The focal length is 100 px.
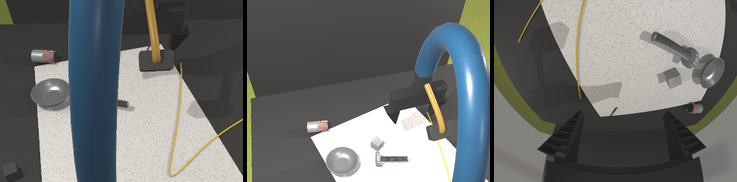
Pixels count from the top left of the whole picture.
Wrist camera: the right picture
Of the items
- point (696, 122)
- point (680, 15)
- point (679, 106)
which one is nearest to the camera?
point (680, 15)

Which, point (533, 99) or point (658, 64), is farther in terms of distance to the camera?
point (533, 99)

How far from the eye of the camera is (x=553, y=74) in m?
0.189

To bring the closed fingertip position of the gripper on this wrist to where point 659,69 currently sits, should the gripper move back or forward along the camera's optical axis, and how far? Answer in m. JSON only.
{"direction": "forward", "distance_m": 0.058}

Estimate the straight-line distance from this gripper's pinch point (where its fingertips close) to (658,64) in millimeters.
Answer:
118

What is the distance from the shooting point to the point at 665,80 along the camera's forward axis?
0.190m

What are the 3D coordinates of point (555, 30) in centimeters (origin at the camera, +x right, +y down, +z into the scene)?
(-10.2, -10.4, 11.8)

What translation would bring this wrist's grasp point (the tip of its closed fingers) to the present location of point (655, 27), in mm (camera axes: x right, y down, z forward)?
(51, -129, 4)

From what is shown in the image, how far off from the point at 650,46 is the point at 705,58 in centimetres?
14.0

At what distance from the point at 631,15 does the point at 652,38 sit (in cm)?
4.7

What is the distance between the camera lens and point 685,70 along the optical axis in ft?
0.549

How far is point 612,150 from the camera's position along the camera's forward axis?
0.449 m

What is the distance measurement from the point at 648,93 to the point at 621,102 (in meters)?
0.072

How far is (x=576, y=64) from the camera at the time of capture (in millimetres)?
165

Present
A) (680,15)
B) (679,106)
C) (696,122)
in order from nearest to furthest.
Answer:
(680,15) → (679,106) → (696,122)

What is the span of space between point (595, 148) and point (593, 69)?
17.90 inches

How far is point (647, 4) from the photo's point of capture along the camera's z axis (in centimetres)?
9.3

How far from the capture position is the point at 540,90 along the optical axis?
226mm

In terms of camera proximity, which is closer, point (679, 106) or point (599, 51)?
point (599, 51)

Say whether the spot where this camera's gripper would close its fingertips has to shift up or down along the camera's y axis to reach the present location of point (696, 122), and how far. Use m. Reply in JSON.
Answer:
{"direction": "down", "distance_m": 0.146}

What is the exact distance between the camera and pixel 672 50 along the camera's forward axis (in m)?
0.120

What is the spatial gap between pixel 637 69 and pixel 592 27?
0.357ft

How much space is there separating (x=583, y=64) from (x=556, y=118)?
31.1cm

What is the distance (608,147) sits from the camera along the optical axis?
0.460 meters

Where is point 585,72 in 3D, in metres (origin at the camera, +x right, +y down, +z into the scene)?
(-0.059, -0.037, 0.182)

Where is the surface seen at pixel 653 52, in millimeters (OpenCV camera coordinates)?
(66, -67, 148)
